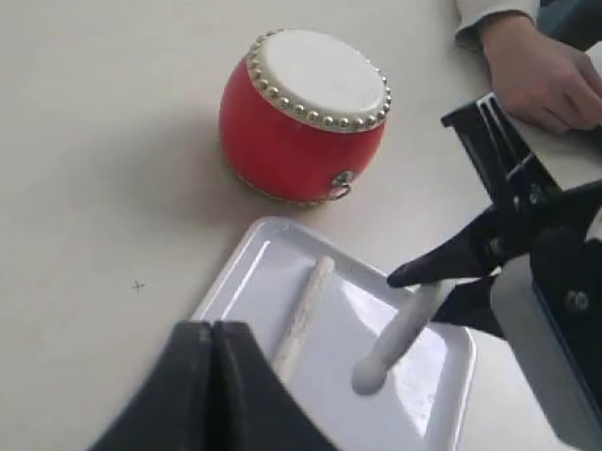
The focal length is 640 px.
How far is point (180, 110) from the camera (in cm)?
59.5
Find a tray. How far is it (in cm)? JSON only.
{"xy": [399, 434], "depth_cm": 43.4}
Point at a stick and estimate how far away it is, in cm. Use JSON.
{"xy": [294, 340], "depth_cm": 45.9}
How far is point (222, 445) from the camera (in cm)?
9.1
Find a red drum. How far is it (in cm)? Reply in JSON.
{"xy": [306, 104], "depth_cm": 47.4}
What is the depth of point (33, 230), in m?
0.465
